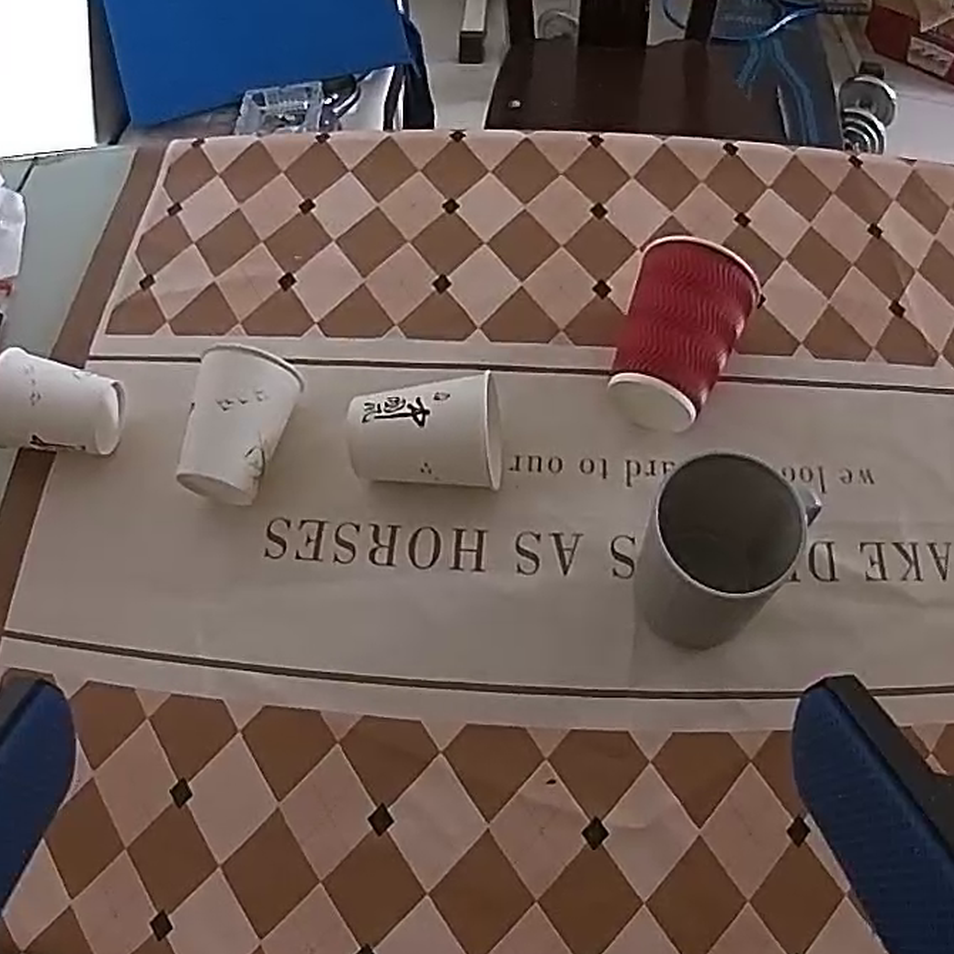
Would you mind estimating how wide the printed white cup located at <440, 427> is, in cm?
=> 6.1 centimeters
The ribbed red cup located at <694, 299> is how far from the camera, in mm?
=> 553 millimeters
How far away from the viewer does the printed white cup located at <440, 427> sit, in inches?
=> 20.9 inches
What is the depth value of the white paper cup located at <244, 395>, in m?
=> 0.558 meters
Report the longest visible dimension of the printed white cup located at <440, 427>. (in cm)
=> 9.5 centimeters
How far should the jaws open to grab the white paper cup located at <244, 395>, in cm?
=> 6.0 centimeters
